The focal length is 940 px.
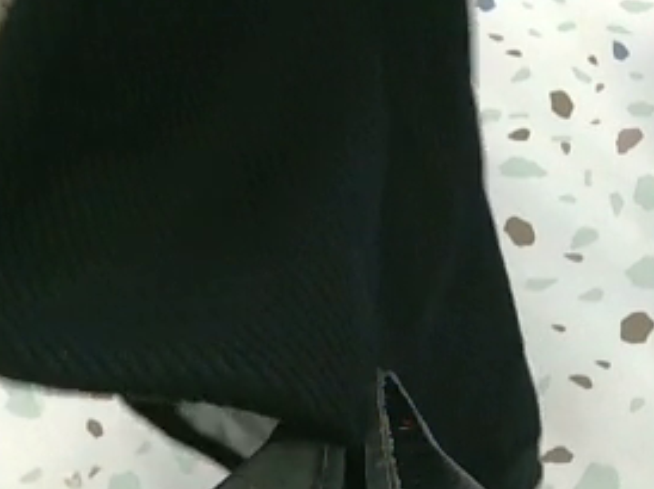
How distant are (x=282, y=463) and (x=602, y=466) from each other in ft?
1.083

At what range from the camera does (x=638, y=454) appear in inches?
15.74

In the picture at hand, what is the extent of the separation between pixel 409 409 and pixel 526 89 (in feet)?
1.417

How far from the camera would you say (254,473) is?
3.89 inches

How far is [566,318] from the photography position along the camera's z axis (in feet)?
1.450

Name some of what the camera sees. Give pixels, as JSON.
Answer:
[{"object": "black underwear", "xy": [225, 51]}]

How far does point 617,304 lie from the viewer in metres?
0.444

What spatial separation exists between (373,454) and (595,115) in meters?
0.442

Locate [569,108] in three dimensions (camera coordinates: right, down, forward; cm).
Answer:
(13.4, -7.5, 51.8)

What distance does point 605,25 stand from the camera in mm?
554

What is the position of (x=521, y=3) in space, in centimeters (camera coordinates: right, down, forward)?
(11.8, -14.6, 56.9)

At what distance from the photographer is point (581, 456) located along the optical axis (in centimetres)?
40.2

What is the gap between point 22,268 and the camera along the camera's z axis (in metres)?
0.119

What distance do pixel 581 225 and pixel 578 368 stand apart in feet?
0.270

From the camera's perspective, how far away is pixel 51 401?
438 mm
